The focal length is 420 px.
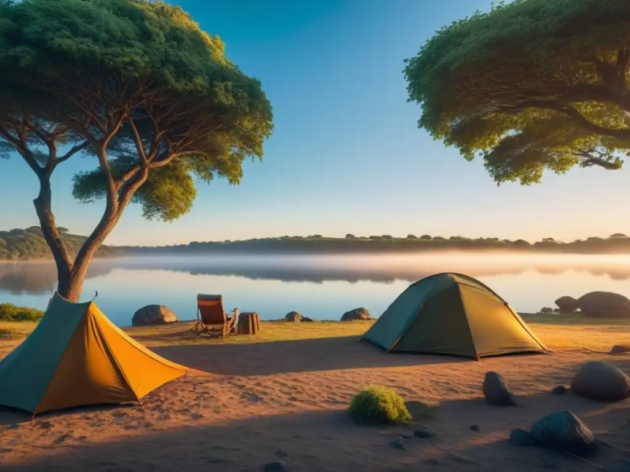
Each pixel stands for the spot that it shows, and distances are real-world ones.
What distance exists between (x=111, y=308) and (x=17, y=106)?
17.5m

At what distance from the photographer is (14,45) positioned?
38.9ft

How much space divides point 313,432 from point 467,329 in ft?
19.3

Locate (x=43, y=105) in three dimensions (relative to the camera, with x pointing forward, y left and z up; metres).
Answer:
(13.68, 8.80, 4.23)

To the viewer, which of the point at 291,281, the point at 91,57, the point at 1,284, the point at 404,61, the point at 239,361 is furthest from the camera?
the point at 291,281

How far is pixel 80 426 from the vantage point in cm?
566

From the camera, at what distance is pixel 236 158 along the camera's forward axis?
17641mm

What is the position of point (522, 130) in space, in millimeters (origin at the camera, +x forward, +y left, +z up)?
(16188, -7957, 4043)

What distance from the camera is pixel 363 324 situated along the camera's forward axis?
17266 mm

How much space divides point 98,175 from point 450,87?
591 inches

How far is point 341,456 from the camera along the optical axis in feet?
15.5

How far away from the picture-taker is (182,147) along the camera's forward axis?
16500mm

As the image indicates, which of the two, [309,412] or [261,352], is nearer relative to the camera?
[309,412]

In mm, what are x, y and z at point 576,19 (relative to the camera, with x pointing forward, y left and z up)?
(10227, -6337, 5250)

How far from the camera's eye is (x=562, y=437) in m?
4.84

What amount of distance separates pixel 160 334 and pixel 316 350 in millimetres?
6097

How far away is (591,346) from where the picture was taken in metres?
11.4

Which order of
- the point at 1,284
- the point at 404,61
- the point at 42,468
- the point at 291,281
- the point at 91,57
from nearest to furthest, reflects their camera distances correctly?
the point at 42,468 < the point at 91,57 < the point at 404,61 < the point at 1,284 < the point at 291,281

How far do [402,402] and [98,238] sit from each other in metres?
12.5

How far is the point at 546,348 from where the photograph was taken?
34.0 feet

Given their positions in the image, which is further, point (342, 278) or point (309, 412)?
point (342, 278)

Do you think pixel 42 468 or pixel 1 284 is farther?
pixel 1 284

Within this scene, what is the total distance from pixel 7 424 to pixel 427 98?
12695 millimetres
